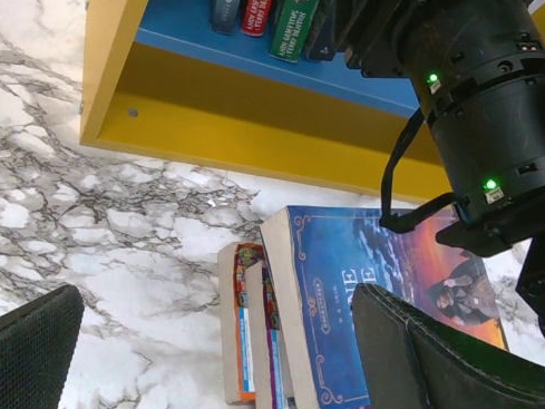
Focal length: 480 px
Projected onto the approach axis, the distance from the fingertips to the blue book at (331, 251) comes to 139 millimeters.
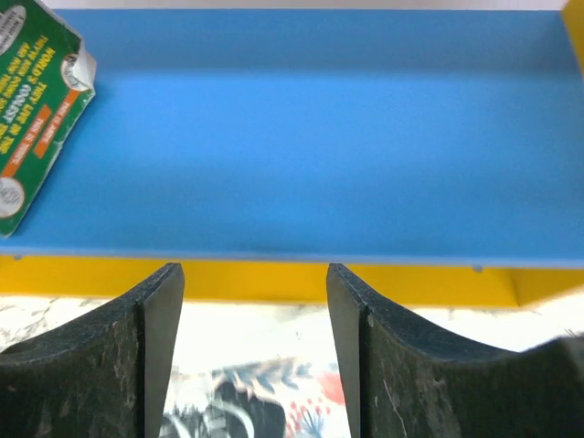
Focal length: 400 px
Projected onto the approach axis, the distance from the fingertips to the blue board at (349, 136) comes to 126 millimeters.
